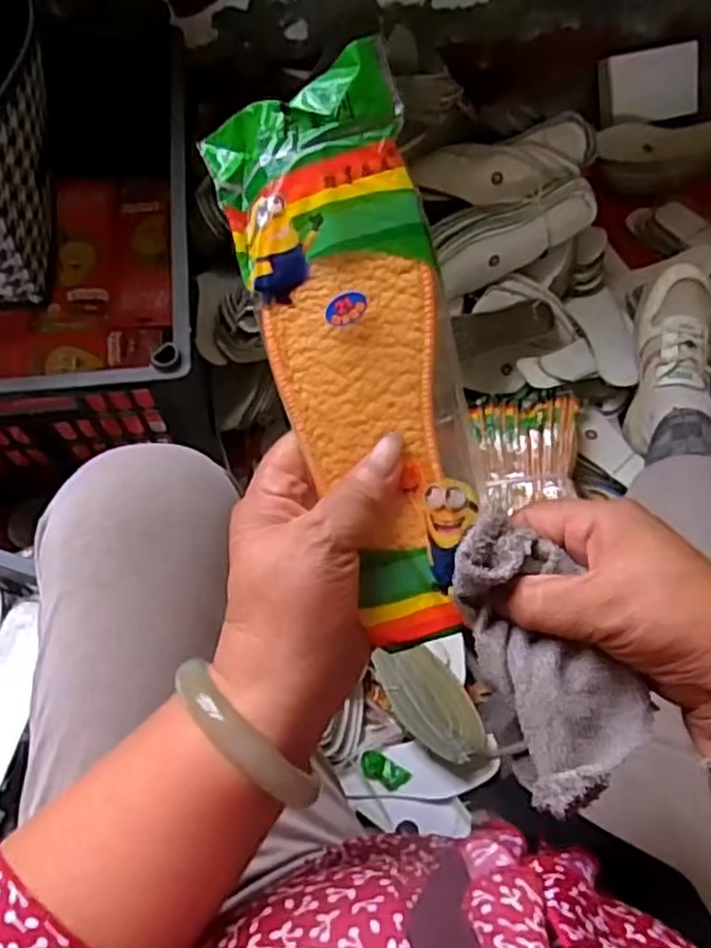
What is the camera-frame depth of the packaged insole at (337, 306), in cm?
31.3
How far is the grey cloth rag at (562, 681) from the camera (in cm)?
29.8
